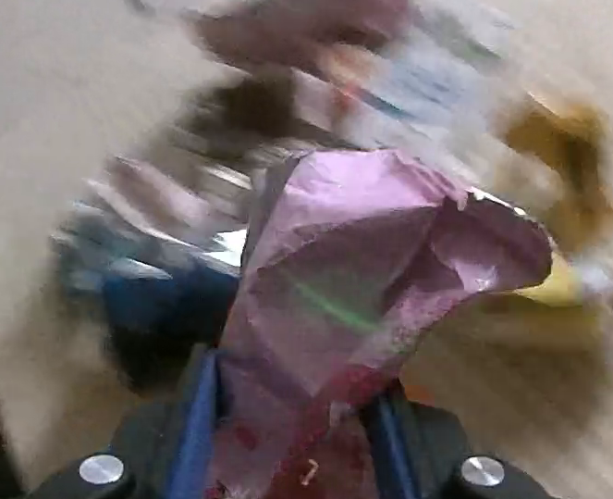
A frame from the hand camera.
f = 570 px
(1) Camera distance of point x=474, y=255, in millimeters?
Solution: about 100mm
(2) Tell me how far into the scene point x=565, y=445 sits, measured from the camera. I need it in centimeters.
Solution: about 22.0cm
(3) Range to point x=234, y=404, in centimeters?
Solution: about 11.2cm
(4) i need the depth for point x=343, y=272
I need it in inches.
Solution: about 4.0in
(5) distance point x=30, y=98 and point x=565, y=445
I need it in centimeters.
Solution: about 67.5cm
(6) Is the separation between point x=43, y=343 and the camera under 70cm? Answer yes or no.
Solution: yes
